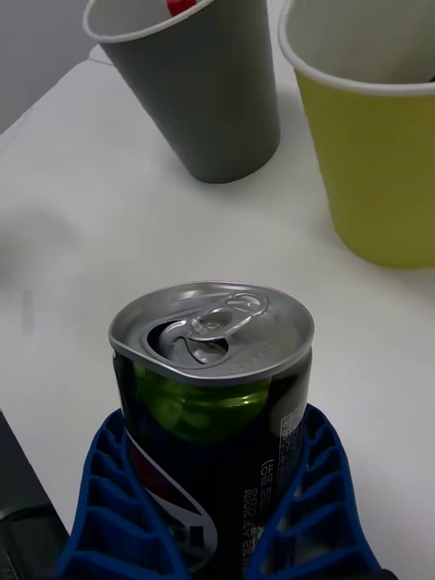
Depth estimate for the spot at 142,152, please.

60.8 cm

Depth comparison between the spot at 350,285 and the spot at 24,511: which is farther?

the spot at 24,511

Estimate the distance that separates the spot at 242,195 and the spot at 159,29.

22.0 cm

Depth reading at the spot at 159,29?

31.4 cm

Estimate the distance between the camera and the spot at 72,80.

82.4 cm

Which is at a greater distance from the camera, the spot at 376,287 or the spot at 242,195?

the spot at 242,195

